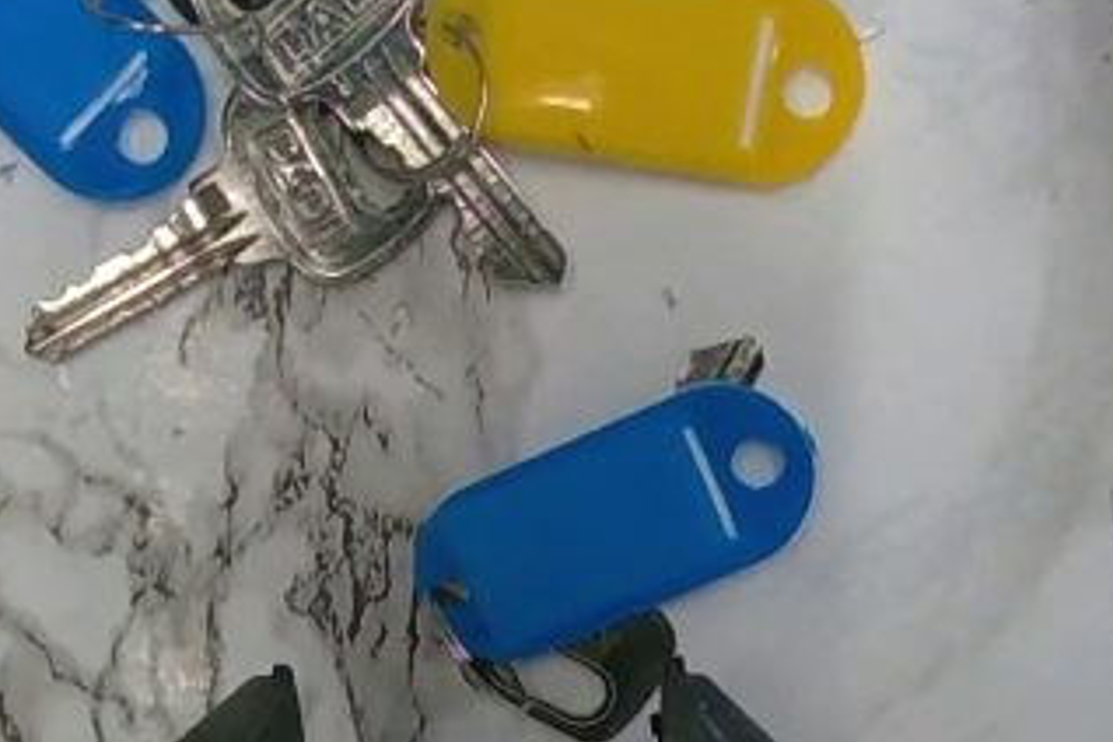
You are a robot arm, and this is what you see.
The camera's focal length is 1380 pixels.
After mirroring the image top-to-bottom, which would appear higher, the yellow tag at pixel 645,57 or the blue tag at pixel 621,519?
the blue tag

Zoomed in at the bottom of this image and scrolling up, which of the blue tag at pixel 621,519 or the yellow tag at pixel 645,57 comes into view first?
the blue tag

